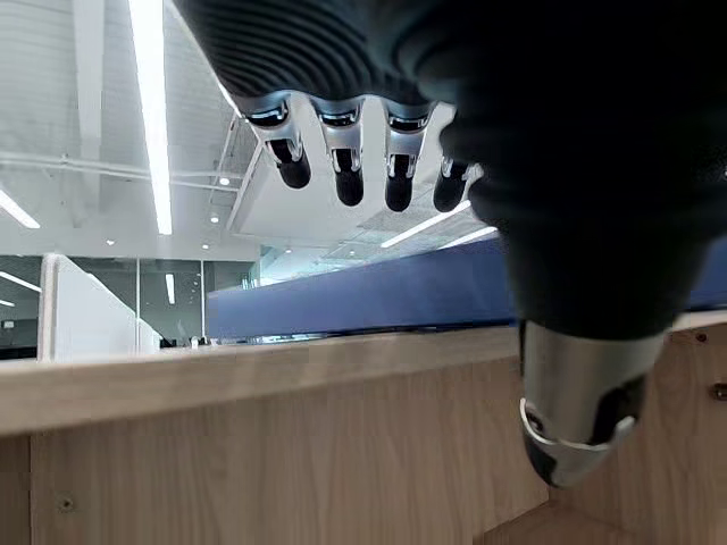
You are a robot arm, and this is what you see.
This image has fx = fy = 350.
[request] Does the spot at (539, 422) appear closer to the camera than the spot at (360, 420) in this picture?
[reply] Yes.
[request] The spot at (323, 474) vs the spot at (382, 316): how much deeper into the scene is the first? A rough figure will do. Write numbers in words.
[reply] Eleven centimetres.
[request] What is the direct line distance between the spot at (382, 316) and the spot at (406, 74)? A rough figure will do. Write numbers in words.
[reply] Eleven centimetres.
[request] What is the true 3D distance from the spot at (414, 151) to the spot at (539, 422)? A rough figure will do. Write numbers in words.
[reply] Thirteen centimetres.
[request] How far off is the spot at (406, 74) from whoever took this picture? A rough figure will do. Write numbers in words.
[reply] Six centimetres.
[request] How far back from the spot at (624, 391) is the spot at (414, 151) along the optical axis? A rough figure will do. Write numbers in words.
[reply] Ten centimetres.
[request] Between the spot at (624, 391) and the spot at (323, 474), what's the distance? A rough figure will do. Write numbers in words.
[reply] Twenty-six centimetres.
